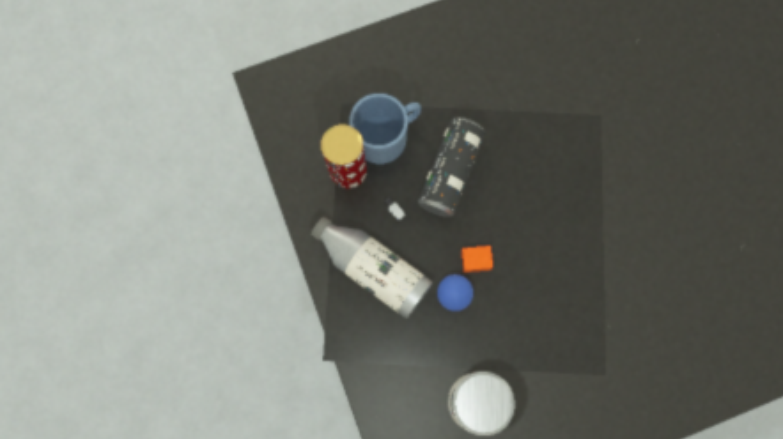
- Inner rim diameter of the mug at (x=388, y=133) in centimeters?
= 7.0
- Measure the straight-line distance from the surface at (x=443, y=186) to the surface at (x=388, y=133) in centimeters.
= 12.8
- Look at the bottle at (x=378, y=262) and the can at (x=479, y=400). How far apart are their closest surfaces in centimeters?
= 10.4
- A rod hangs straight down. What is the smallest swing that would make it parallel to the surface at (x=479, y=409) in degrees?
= 90
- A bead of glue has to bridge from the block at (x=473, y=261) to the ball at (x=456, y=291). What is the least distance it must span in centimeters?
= 0.9
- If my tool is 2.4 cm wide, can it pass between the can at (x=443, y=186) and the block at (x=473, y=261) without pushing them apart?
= yes
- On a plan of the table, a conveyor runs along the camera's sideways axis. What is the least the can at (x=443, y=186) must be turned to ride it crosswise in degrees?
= 25
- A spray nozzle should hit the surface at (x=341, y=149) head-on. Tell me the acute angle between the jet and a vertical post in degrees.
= 1
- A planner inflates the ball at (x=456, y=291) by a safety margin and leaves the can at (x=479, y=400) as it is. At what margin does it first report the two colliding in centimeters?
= 8.3
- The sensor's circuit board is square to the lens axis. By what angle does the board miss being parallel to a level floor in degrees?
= 12
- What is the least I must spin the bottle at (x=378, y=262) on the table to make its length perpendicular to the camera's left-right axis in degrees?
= 50
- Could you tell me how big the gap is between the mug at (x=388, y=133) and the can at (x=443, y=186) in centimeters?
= 4.4
